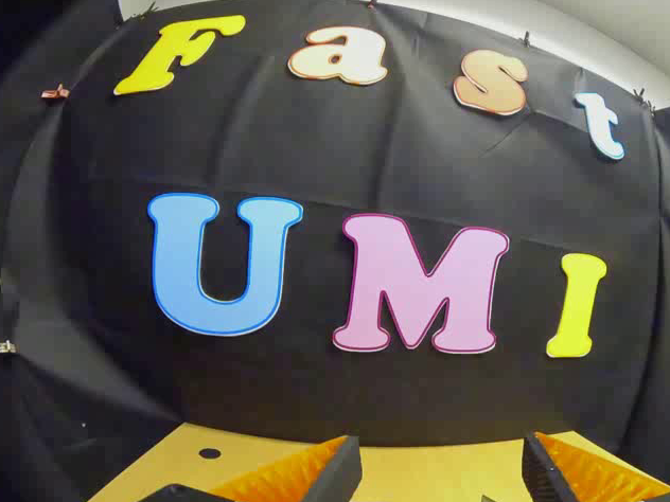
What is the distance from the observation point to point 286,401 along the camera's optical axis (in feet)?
2.310

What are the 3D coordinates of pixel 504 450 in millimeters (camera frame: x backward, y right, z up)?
(-647, 395, -588)

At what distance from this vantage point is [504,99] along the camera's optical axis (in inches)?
29.65

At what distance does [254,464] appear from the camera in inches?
23.83

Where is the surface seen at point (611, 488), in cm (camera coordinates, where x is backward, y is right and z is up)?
(-5.1, 7.6, -8.3)

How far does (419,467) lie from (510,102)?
1079mm

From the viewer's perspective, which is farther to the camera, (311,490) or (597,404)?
(597,404)

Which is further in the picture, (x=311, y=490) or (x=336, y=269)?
(x=336, y=269)

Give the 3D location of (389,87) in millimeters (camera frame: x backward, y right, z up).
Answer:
(-736, 100, 454)

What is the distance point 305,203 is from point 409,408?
1.851ft

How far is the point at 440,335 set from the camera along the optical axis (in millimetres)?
682

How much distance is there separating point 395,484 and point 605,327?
0.717 m

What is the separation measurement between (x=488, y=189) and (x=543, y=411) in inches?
26.64

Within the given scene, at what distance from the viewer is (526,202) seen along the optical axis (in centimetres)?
71.8

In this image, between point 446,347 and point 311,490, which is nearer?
point 311,490

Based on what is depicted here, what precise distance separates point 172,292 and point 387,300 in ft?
1.594

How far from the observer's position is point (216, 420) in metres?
0.729

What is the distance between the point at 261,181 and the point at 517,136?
64.2cm

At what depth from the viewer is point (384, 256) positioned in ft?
2.297

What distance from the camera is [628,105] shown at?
2.519 ft

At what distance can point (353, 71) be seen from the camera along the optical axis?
0.744m
